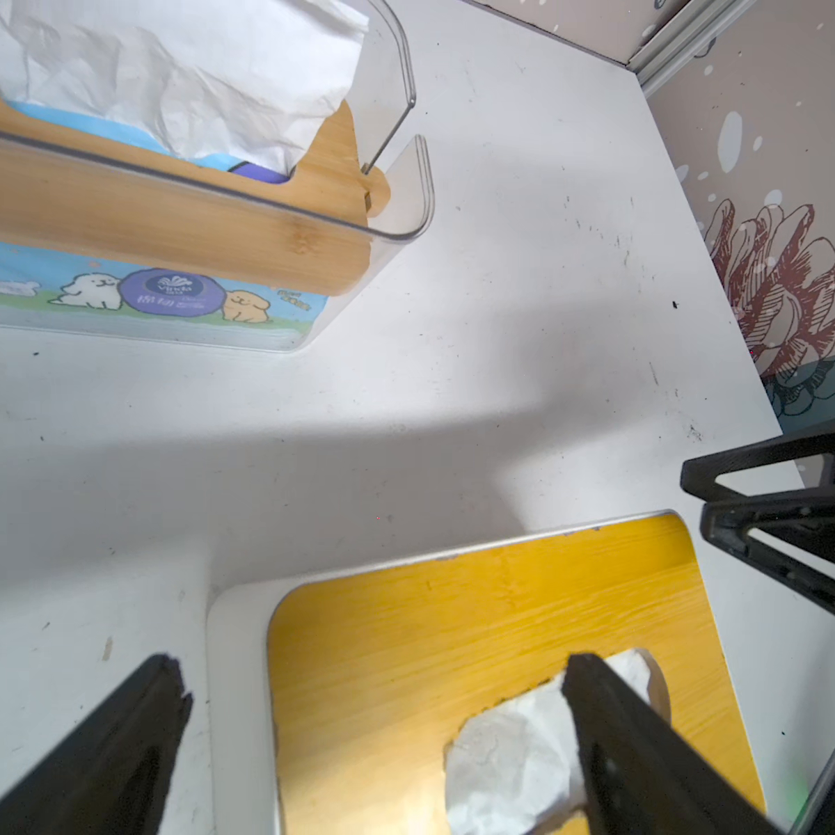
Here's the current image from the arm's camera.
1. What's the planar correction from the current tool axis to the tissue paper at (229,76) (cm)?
left by 5.0, up by 11.0
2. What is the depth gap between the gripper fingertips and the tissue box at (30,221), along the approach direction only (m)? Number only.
0.091
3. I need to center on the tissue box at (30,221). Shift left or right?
left
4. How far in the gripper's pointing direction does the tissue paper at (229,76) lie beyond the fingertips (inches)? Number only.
5.0
